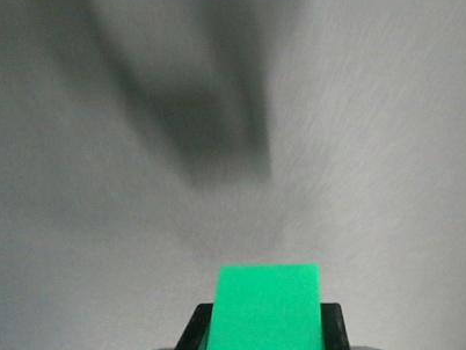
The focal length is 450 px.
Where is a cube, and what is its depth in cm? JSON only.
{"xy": [264, 347], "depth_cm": 13.6}
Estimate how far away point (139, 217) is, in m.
0.21
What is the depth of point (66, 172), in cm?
18.9
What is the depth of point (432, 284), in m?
0.27
